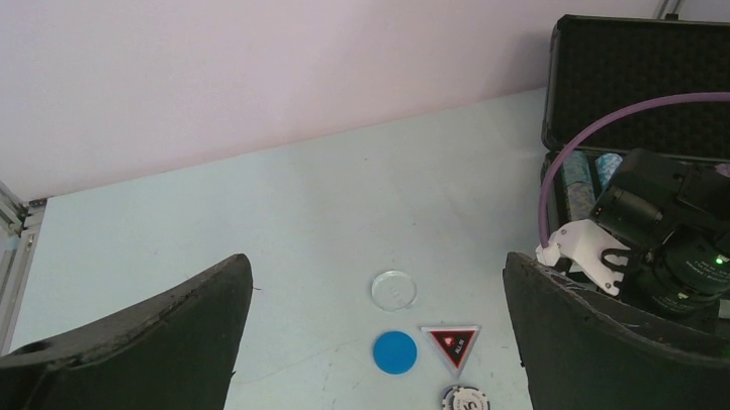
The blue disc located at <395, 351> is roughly 1.9 inches across.
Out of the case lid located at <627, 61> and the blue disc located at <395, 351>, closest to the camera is the blue disc.
